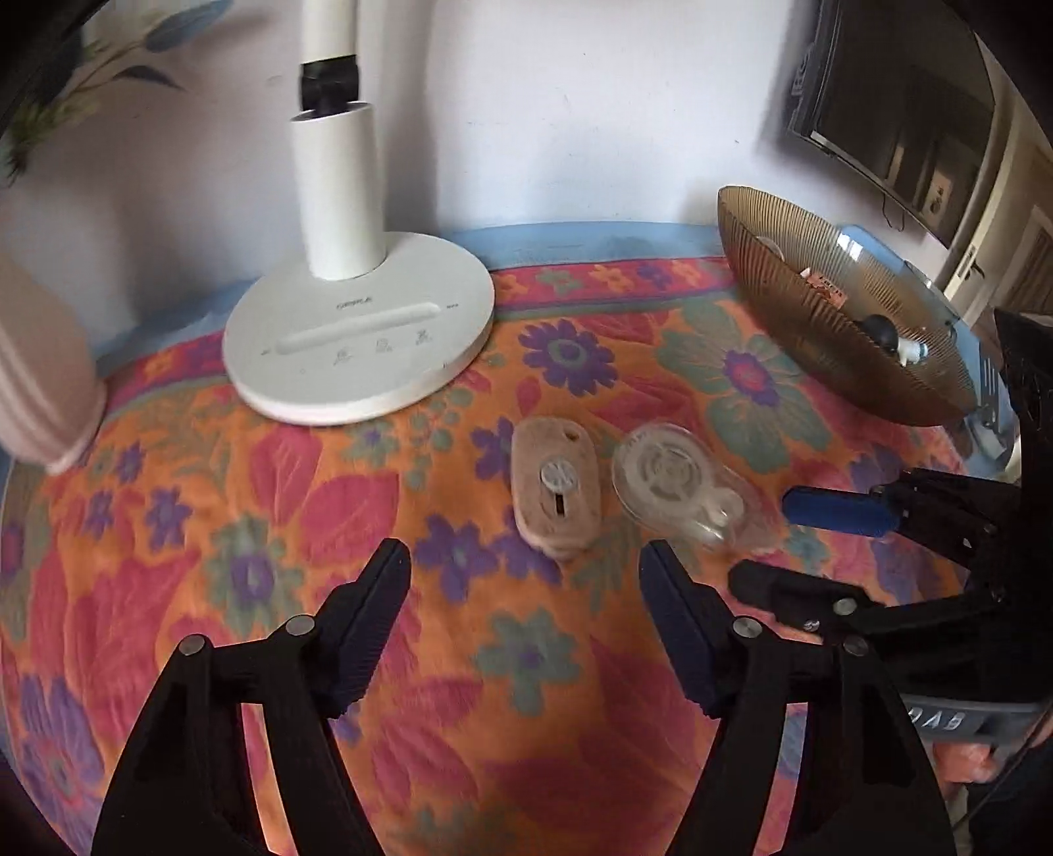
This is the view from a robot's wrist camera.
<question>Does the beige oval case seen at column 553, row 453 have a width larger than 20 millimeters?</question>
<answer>yes</answer>
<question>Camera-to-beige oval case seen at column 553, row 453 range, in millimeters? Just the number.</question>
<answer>159</answer>
